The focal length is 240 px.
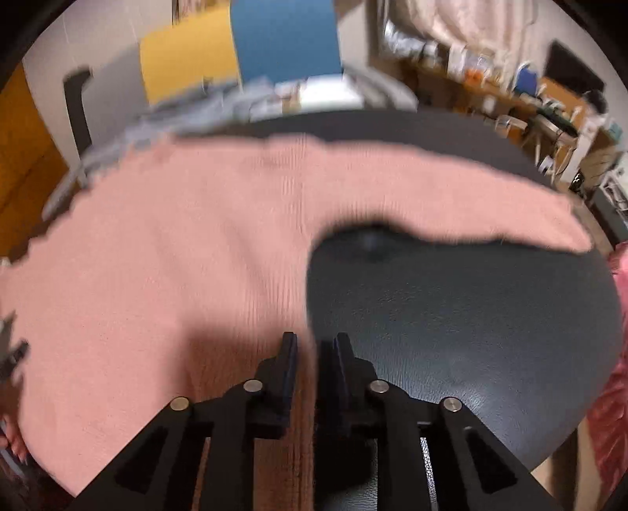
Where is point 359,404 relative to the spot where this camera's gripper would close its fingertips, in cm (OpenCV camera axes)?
(1.5, 0.8, -5.6)

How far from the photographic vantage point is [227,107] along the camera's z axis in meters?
0.56

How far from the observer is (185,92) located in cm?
54.8

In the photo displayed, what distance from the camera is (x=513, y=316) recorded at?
0.15 metres

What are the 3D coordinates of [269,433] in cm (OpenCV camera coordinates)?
(-1.4, 5.1, 6.6)

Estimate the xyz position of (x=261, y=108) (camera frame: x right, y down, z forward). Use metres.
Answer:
(-0.150, -0.489, 0.573)

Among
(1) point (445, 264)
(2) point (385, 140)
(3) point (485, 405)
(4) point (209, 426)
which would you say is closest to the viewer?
(4) point (209, 426)

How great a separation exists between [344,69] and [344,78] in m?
0.09

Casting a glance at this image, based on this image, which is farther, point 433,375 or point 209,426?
point 433,375

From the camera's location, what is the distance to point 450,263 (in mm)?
175

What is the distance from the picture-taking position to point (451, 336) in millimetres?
146

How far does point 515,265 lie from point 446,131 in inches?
10.79

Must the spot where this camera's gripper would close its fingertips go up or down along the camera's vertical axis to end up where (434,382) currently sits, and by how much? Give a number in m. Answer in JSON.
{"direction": "down", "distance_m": 0.032}

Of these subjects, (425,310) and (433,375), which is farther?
(425,310)

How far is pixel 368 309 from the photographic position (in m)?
0.16

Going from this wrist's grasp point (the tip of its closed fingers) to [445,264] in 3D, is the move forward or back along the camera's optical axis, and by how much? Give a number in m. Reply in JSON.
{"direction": "forward", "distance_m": 0.046}

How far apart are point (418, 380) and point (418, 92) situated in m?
1.37

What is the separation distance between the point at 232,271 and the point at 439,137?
361 millimetres

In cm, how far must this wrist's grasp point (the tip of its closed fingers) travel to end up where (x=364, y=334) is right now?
3.9

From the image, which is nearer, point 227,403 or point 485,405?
point 227,403

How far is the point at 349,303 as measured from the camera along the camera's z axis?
16.4cm

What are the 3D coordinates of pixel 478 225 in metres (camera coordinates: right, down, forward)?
(0.152, -0.047, 0.182)

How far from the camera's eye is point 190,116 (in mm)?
591

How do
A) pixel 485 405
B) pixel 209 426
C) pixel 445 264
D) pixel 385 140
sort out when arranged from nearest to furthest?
pixel 209 426 → pixel 485 405 → pixel 445 264 → pixel 385 140

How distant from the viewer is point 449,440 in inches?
2.01

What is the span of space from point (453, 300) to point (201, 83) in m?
0.88

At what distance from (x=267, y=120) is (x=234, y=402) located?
1.394ft
